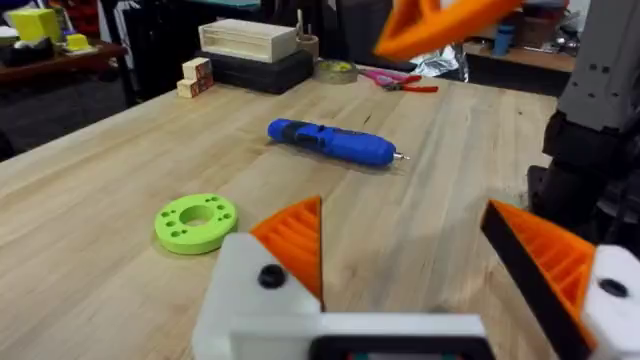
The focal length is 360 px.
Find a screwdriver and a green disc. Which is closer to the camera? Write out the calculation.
Screwdriver: at (356, 146), depth ≈ 52.9 cm
Green disc: at (196, 219), depth ≈ 42.7 cm
Comparison: 42.7 < 52.9
Answer: green disc
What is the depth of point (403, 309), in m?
0.34
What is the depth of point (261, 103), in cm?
73.9
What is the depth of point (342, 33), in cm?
147.9
